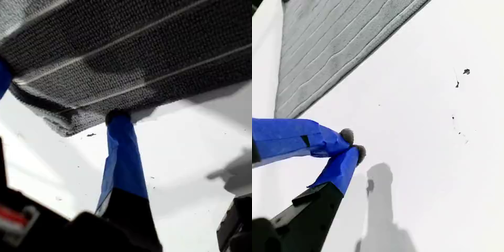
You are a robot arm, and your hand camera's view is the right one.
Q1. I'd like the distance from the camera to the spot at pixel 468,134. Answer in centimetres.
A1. approximately 12.3cm

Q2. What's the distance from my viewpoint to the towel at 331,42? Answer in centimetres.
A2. approximately 26.7cm

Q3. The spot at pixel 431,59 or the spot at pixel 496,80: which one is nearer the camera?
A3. the spot at pixel 496,80

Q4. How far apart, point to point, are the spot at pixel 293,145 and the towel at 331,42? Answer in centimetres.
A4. approximately 20.5cm

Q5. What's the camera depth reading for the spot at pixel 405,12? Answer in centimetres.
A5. approximately 19.3cm

